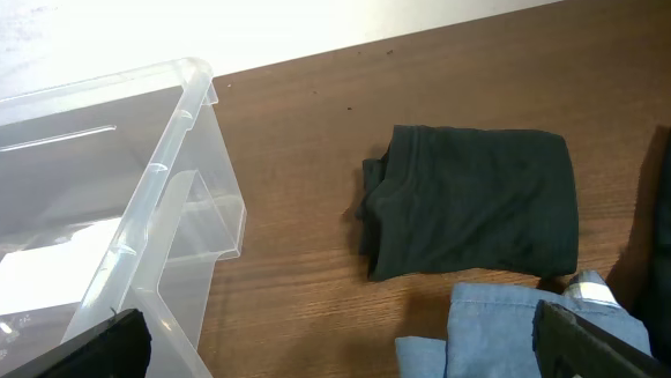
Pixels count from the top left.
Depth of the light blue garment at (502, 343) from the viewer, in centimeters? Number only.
18.2
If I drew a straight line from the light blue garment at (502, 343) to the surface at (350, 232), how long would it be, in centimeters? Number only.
15.0
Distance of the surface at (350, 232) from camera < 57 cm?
yes
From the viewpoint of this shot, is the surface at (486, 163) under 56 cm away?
yes
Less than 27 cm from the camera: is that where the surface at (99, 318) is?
yes
